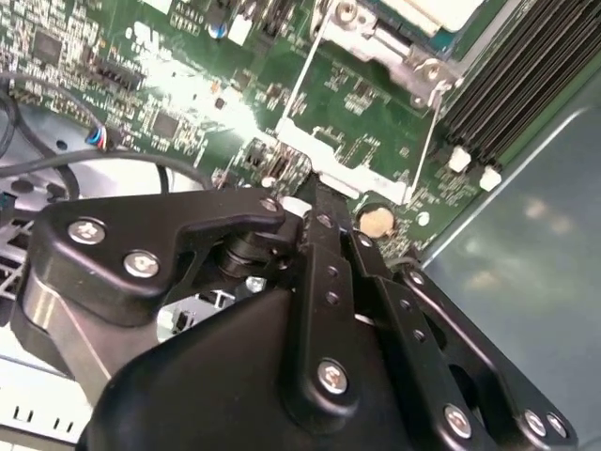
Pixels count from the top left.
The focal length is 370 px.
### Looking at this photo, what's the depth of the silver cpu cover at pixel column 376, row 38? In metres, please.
approximately 0.157 m

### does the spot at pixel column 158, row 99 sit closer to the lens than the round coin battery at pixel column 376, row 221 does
yes

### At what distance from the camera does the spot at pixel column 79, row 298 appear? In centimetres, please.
approximately 6.5 cm

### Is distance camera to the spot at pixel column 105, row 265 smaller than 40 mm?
no

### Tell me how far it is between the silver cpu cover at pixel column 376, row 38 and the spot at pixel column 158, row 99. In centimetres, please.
approximately 10.4 cm

